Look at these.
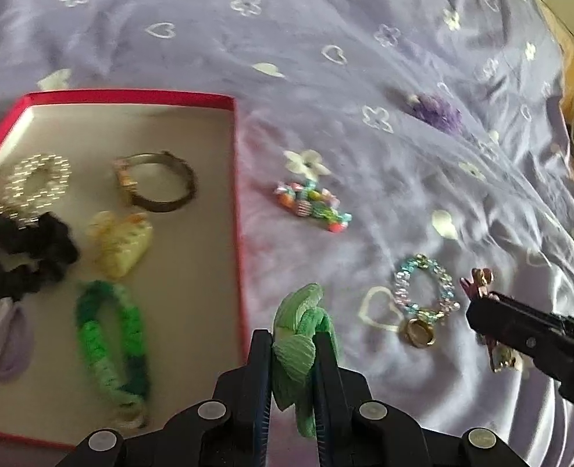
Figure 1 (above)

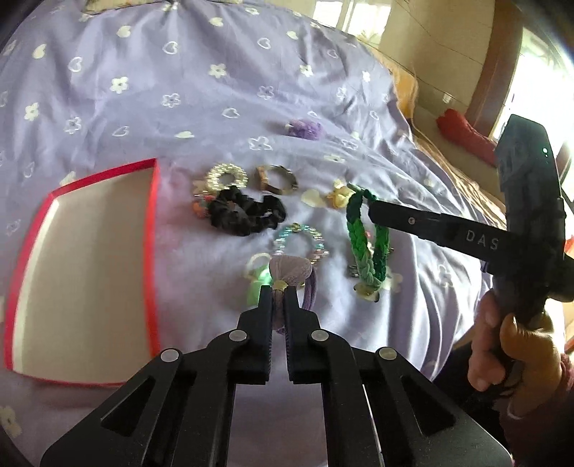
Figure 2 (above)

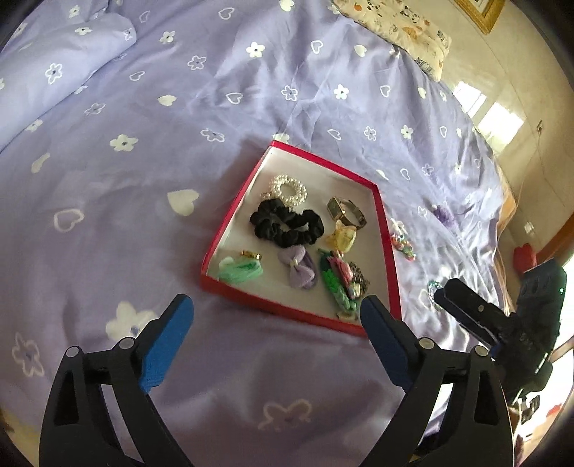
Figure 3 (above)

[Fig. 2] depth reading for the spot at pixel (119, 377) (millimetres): 117
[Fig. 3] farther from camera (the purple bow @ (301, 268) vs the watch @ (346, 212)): watch
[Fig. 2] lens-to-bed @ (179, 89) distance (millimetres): 398
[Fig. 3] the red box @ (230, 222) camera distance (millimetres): 234
